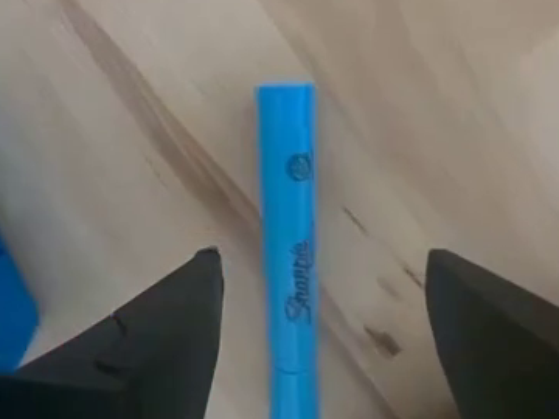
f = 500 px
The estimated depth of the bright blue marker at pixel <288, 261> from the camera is 0.155 m.
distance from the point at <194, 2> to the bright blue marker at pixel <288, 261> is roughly 0.086 m
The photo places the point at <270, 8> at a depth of 0.155 m.
